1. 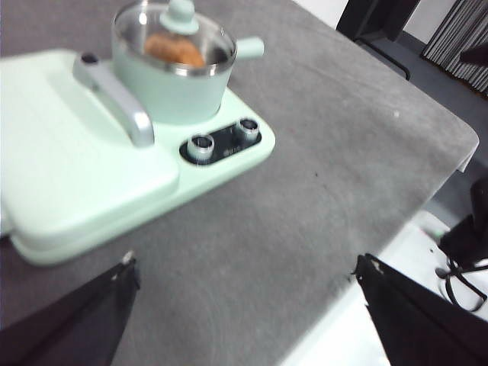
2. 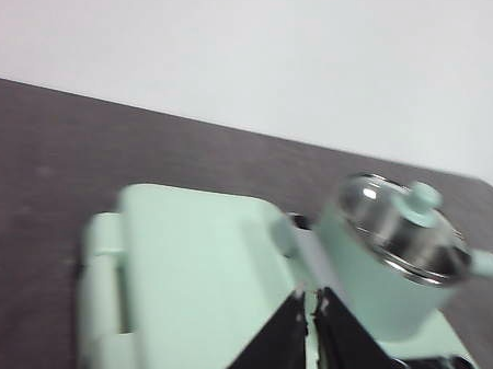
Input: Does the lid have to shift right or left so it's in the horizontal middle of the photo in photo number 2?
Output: left
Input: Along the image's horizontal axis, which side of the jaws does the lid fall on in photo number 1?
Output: left
